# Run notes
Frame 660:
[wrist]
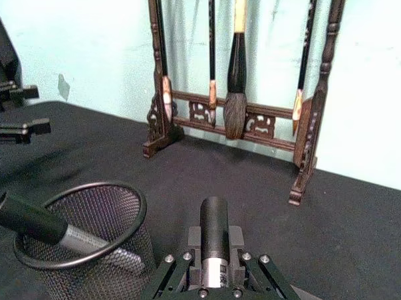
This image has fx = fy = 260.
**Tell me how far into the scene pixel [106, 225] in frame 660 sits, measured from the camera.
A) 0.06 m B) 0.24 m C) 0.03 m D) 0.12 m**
B)

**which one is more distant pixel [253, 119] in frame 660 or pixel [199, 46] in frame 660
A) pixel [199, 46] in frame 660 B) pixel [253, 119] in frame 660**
A)

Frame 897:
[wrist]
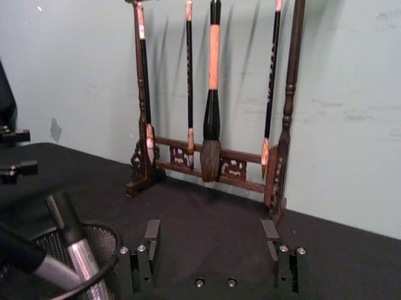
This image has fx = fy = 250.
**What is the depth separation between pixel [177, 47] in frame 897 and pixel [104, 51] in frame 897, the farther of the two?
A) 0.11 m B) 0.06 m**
A)

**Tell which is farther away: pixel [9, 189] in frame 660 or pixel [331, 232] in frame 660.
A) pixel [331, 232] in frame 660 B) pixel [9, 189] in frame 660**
B)

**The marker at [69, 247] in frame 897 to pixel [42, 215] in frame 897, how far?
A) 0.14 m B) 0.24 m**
B)

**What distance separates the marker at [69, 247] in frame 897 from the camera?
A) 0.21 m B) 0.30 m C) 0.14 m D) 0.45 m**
A)

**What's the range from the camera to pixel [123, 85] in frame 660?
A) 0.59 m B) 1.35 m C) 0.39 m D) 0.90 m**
A)

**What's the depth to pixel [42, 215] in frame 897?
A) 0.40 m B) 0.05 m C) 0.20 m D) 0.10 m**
A)

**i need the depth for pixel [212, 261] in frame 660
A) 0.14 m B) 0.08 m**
A)

